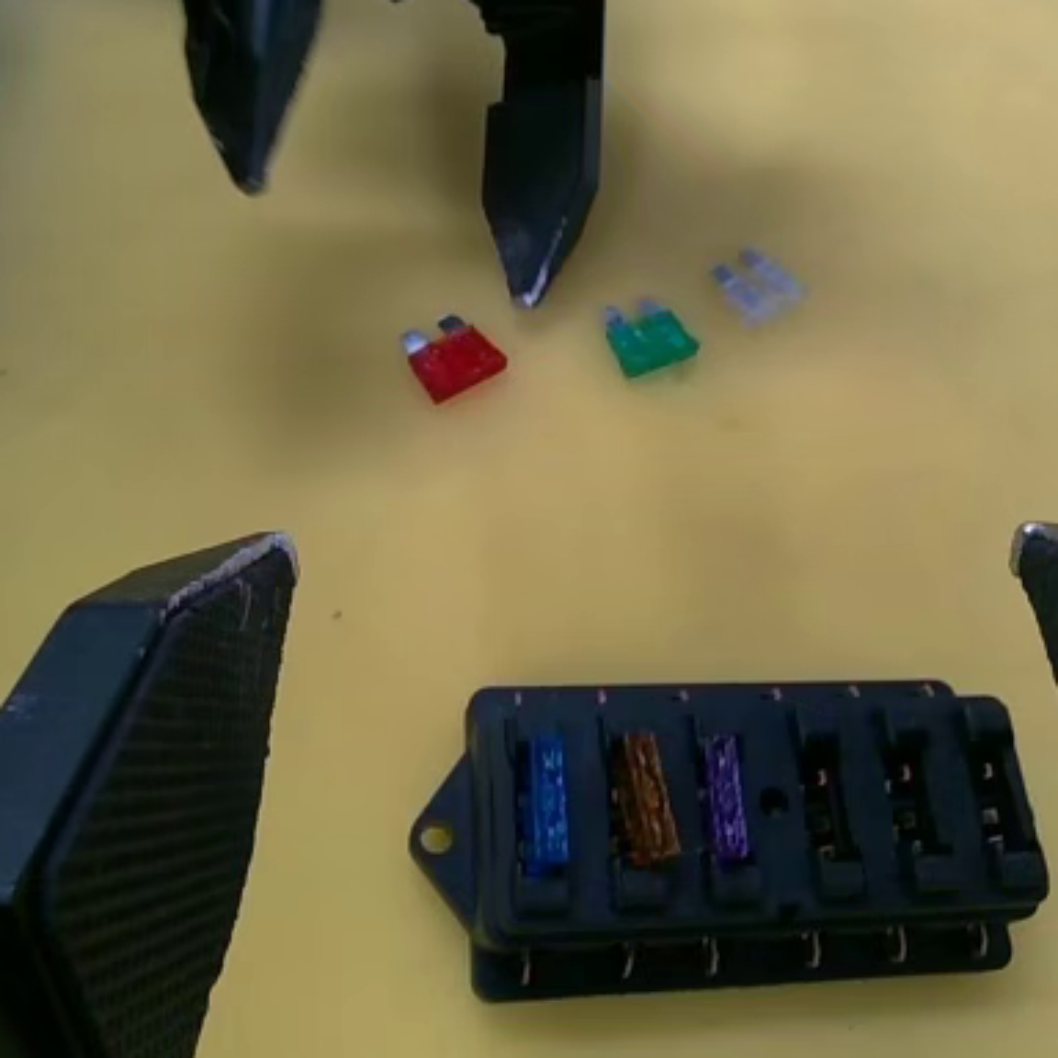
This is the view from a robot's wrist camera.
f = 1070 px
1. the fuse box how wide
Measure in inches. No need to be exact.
Best guess: 2in.
